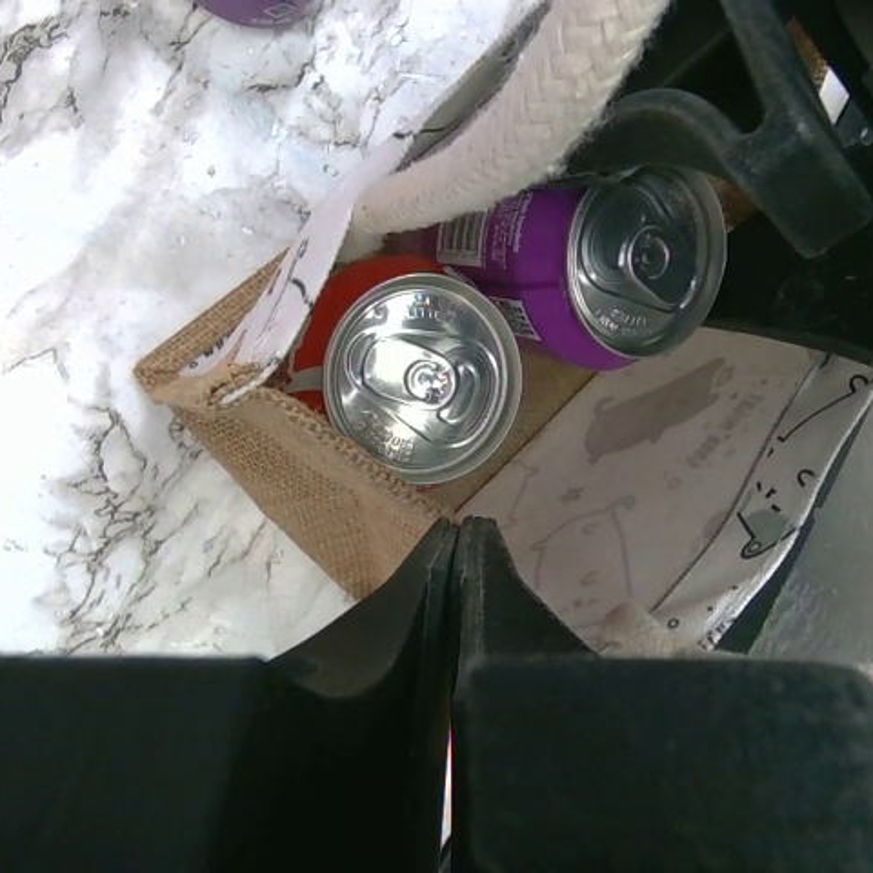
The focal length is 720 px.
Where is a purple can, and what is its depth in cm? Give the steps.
Position in the image: (604, 273)
Edges: (552, 188), (584, 367)
Size in the image = sqrt((584 - 552)**2 + (367 - 188)**2) = 182 px
Actual size ~ 4.6 cm
Depth = focal length * actual size / size in the image = 720 * 4.6 / 182 = 18.2 cm
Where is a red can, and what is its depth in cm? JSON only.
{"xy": [301, 381], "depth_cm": 17.1}
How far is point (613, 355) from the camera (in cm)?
18.6
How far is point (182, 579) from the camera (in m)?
0.271
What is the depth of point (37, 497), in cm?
24.6
